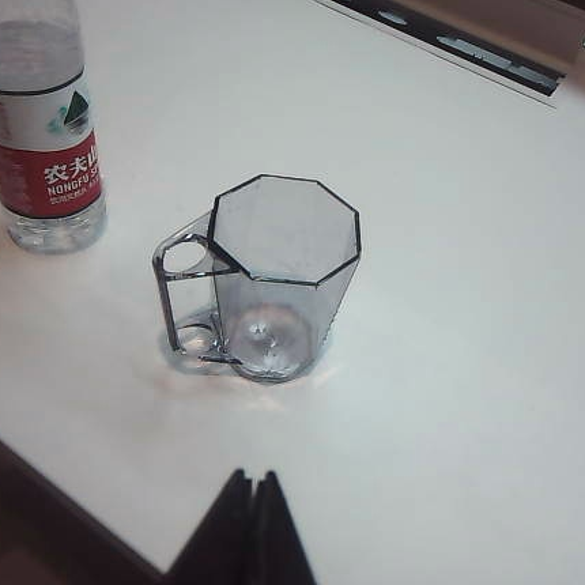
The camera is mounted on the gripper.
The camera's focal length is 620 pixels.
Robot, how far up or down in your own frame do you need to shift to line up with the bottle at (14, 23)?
up 0.020 m
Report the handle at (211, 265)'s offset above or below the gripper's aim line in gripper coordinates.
down 0.078 m
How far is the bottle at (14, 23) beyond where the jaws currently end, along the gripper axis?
0.251 m
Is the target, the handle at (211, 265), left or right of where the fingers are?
left
